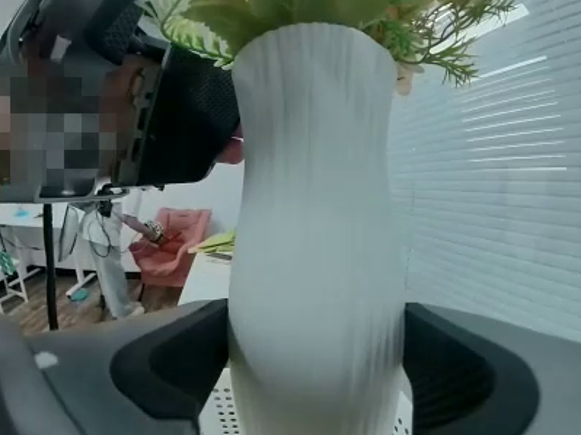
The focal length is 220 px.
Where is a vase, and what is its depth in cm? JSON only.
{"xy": [316, 298], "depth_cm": 6.3}
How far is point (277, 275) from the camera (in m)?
0.066
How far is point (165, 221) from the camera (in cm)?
219.6
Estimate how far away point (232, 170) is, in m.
2.531
